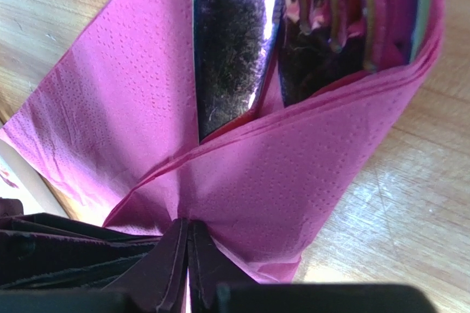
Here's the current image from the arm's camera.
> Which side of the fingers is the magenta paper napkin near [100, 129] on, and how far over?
Left: 36 millimeters
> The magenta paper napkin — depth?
143 millimeters
